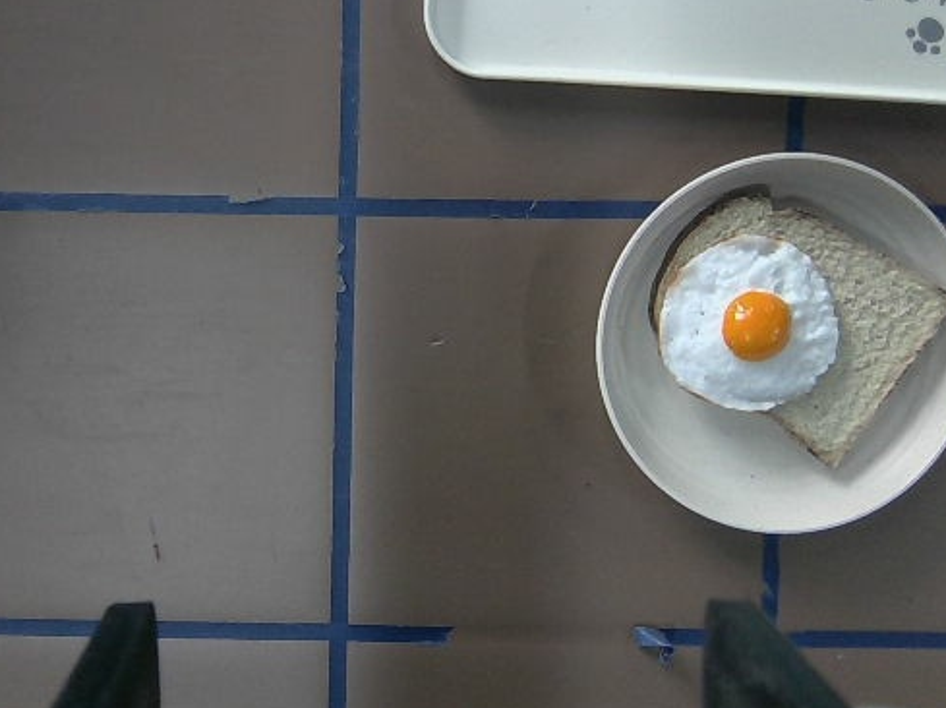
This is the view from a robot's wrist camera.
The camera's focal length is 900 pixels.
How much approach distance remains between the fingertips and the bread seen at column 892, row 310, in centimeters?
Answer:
31.1 centimeters
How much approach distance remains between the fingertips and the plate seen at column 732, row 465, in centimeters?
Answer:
32.6 centimeters
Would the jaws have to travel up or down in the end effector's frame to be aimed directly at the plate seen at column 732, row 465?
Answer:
down
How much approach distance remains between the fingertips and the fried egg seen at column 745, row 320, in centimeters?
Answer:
29.9 centimeters
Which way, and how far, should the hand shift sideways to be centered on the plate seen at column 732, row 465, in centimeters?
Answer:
right 19.2 centimeters
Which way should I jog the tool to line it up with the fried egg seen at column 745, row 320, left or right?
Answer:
right
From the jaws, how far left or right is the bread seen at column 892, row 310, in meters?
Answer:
right 0.265 meters
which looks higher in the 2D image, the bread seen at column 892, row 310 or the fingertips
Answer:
the bread seen at column 892, row 310
